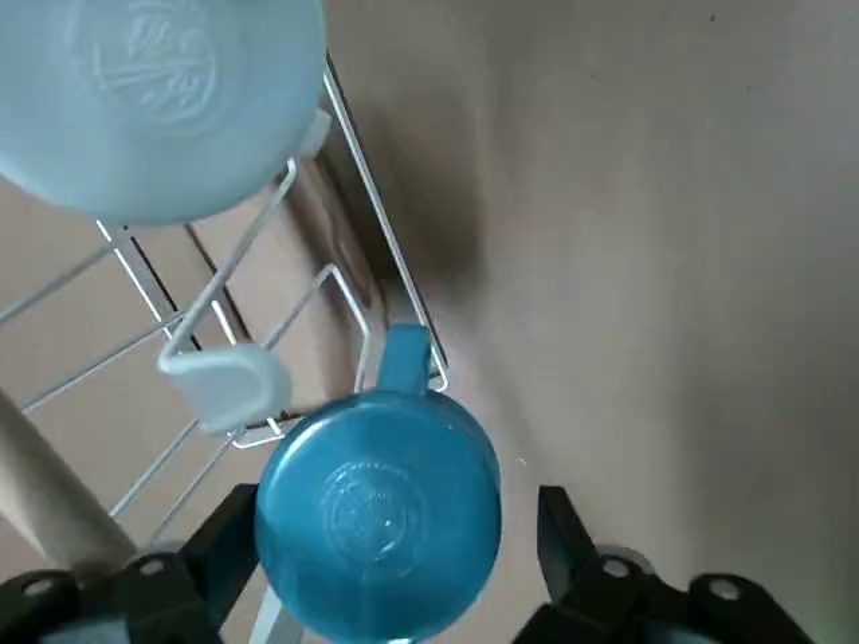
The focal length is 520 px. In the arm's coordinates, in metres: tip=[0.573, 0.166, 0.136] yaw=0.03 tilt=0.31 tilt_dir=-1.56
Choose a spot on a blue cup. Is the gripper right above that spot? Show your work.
Blue cup: pixel (379, 522)
Spot straight below the gripper: (404, 498)
Error right in the picture ≈ -0.004 m
Error up in the picture ≈ 0.018 m, ignoring height (the point only appears below the landing spot because of the viewpoint)
Picture right, in the arm's axes = (cos(yaw), sin(yaw)) = (cos(0.03), sin(0.03)) = (1.000, 0.030)
Picture up, in the arm's axes = (-sin(yaw), cos(yaw)) = (-0.030, 1.000)
Move = error right × picture right + error up × picture up = -0.004 × (1.000, 0.030) + 0.018 × (-0.030, 1.000) = (-0.005, 0.018) m
Goal = tip + move = (0.573, 0.166) + (-0.005, 0.018) = (0.568, 0.184) m
Distance to move = √((-0.005)² + 0.018²) = 0.019 m
Lined up (within 0.02 m)? 0.019 < 0.02, so yes
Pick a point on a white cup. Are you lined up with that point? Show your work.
White cup: pixel (160, 98)
Spot straight below the gripper: (404, 498)
Error right in the picture ≈ -0.037 m
Error up in the picture ≈ 0.111 m
Picture right, in the arm's axes = (cos(yaw), sin(yaw)) = (cos(0.03), sin(0.03)) = (1.000, 0.030)
Picture up, in the arm's axes = (-sin(yaw), cos(yaw)) = (-0.030, 1.000)
Move = error right × picture right + error up × picture up = -0.037 × (1.000, 0.030) + 0.111 × (-0.030, 1.000) = (-0.040, 0.110) m
Goal = tip + move = (0.573, 0.166) + (-0.040, 0.110) = (0.533, 0.276) m
Distance to move = √((-0.040)² + 0.110²) = 0.117 m
Lined up (within 0.02 m)? 0.117 ≥ 0.02, so no
